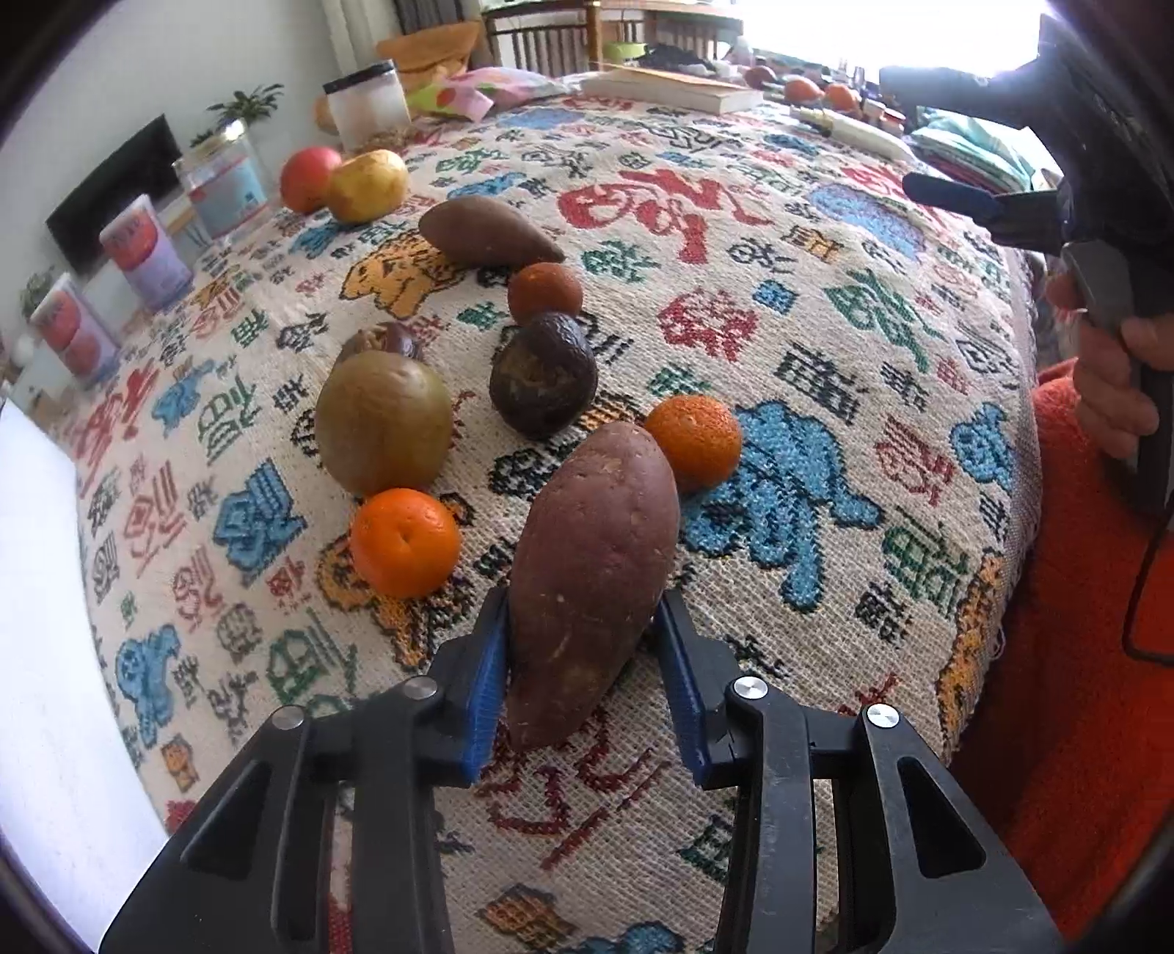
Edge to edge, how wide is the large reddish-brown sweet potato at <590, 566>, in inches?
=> 1.4 in, roughly.
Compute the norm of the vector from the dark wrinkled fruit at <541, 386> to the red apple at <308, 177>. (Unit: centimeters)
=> About 35.4 cm.
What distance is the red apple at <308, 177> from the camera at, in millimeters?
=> Around 274 mm.
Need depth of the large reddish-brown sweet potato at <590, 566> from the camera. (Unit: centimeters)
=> I'd estimate 9.9 cm.
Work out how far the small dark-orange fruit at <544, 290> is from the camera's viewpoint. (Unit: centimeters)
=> 17.2 cm.
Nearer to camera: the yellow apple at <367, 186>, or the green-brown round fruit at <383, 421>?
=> The green-brown round fruit.
